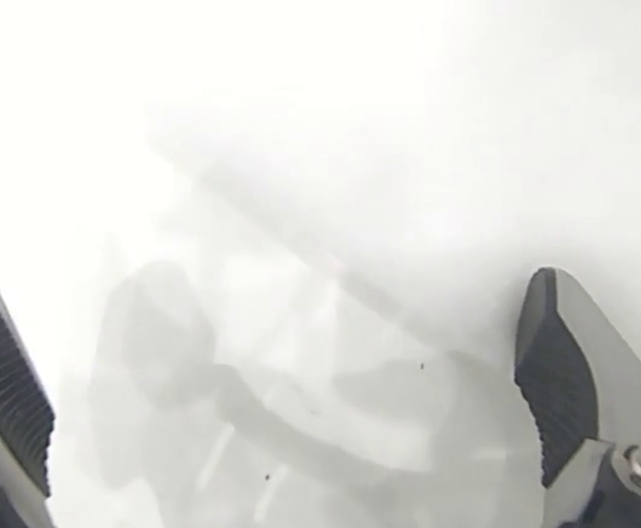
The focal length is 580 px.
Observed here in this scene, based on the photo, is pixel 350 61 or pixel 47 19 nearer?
pixel 350 61

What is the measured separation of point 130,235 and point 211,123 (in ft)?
0.120

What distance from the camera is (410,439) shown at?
0.429ft

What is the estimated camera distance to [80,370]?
15.3cm

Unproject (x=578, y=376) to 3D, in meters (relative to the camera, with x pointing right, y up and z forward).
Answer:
(0.043, -0.019, 0.099)

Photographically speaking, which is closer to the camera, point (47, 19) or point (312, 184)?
point (312, 184)

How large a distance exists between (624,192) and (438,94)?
45 millimetres

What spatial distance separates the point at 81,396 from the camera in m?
0.152

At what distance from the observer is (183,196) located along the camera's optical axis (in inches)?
5.84

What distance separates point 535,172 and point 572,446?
60 millimetres

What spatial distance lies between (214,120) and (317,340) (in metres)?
0.062

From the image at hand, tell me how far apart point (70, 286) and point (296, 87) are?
0.082 metres

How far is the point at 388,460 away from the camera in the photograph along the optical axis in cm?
13.2

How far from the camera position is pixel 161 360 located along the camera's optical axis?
0.482ft

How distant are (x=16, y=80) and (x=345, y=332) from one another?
124 millimetres

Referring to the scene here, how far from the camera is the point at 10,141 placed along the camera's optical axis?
0.540 ft

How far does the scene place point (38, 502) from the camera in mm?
84

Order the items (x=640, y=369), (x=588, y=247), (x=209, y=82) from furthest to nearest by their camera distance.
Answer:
1. (x=209, y=82)
2. (x=588, y=247)
3. (x=640, y=369)

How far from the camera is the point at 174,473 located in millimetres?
144

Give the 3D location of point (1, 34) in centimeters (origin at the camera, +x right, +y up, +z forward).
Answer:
(-9.8, 7.1, 16.9)

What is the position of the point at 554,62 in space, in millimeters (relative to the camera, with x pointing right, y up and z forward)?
(51, 44, 127)

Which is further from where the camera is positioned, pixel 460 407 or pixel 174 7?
pixel 174 7

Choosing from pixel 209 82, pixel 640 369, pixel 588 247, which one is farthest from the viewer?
pixel 209 82
